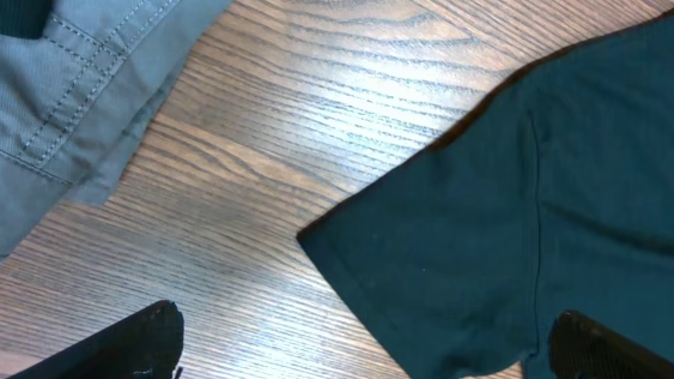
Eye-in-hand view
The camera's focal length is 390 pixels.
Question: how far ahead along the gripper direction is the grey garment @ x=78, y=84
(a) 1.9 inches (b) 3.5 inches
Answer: b

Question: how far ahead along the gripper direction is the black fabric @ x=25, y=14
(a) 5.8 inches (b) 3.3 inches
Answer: b

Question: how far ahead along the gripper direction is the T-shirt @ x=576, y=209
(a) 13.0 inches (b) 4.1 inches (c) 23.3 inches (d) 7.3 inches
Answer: d

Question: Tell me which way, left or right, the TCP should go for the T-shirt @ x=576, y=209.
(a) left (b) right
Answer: b

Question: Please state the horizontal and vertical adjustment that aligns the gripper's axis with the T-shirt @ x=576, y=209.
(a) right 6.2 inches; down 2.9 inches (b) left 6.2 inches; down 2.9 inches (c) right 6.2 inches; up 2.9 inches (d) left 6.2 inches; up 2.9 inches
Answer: a

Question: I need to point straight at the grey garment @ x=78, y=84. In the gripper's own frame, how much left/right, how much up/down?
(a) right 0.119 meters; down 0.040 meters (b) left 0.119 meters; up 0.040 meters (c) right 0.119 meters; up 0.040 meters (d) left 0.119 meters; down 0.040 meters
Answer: b

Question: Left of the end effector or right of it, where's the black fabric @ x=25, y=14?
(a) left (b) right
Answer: a

